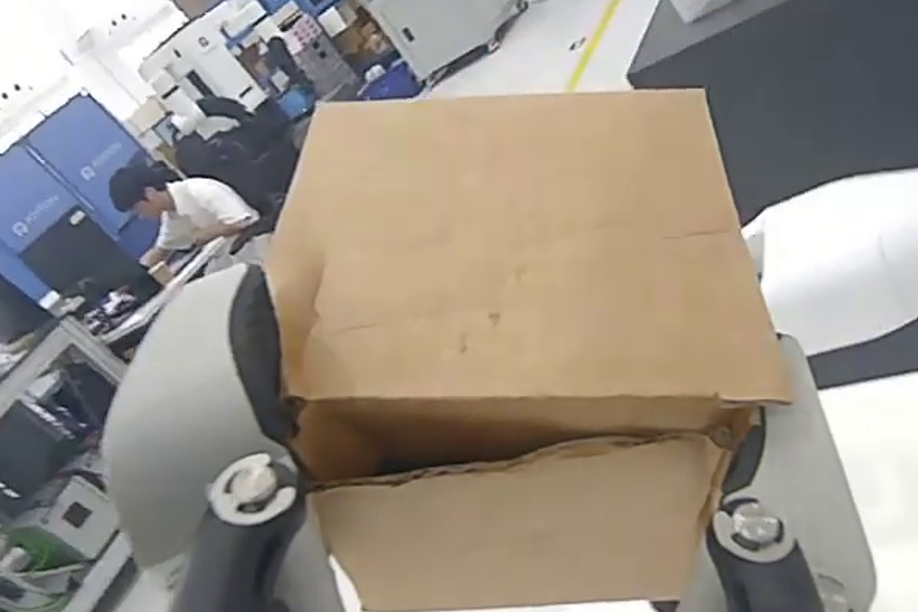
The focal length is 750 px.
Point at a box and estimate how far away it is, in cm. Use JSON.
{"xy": [516, 323], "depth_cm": 11.2}
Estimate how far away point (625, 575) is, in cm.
13.4
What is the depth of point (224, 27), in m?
4.73
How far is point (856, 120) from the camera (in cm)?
115.8
